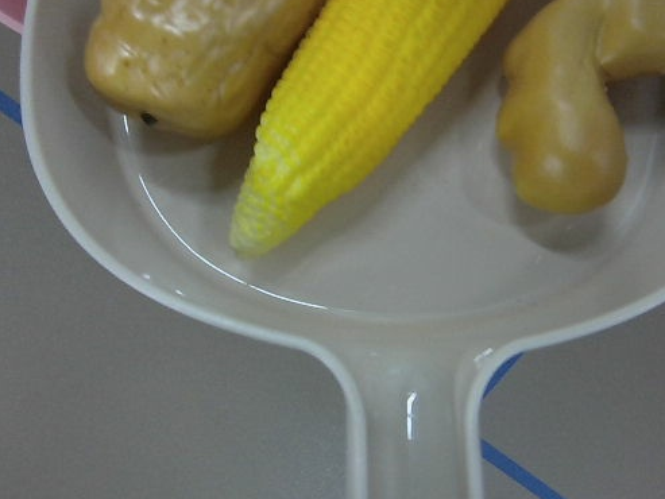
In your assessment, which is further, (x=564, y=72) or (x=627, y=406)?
(x=627, y=406)

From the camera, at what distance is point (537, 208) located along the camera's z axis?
202 mm

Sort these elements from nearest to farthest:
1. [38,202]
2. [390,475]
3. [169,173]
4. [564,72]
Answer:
1. [390,475]
2. [564,72]
3. [169,173]
4. [38,202]

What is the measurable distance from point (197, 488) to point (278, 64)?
316 mm

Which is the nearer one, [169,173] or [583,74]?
[583,74]

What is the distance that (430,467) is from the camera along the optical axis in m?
0.142

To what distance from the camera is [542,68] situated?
0.183 m

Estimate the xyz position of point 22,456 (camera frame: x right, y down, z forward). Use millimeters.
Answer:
(-199, 133, 417)

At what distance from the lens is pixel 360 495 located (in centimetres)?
14.0

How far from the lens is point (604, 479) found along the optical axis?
0.396m

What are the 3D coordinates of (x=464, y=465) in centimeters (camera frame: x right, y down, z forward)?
(3.0, 4.9, 14.1)

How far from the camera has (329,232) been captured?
0.665 feet

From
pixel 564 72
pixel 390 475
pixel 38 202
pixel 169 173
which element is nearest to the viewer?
pixel 390 475

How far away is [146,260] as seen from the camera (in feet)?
0.579

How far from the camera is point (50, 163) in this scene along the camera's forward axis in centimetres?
17.1

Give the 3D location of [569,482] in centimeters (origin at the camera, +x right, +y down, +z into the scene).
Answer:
(15.2, 14.9, 39.8)

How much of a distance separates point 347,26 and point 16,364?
13.10 inches

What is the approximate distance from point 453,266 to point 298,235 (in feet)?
0.167

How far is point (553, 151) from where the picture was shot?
0.179m

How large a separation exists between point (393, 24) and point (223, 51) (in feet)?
0.158

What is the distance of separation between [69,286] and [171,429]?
0.359 ft

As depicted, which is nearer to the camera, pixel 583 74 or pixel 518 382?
pixel 583 74

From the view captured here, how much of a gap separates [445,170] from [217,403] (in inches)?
9.99
